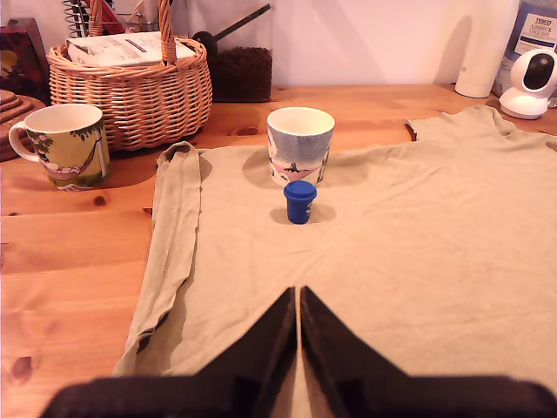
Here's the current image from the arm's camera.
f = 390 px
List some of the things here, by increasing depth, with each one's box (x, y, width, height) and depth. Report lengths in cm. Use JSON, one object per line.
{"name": "blue plastic container", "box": [284, 180, 33, 44], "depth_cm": 41.1}
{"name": "beige cloth", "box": [115, 106, 442, 287], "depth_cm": 41.2}
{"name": "yellow patterned mug", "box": [9, 104, 101, 86], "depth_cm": 42.7}
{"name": "blue patterned cup", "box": [267, 107, 68, 80], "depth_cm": 44.6}
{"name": "wicker basket", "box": [48, 0, 164, 151], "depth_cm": 51.9}
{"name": "white book", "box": [66, 31, 129, 35], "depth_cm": 53.7}
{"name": "black spoon", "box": [192, 3, 79, 53], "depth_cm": 67.1}
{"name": "white security camera", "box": [500, 49, 57, 70], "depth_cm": 68.9}
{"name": "blue plastic container", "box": [505, 0, 52, 61], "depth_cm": 71.4}
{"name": "white bottle", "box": [455, 0, 65, 98], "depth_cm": 72.7}

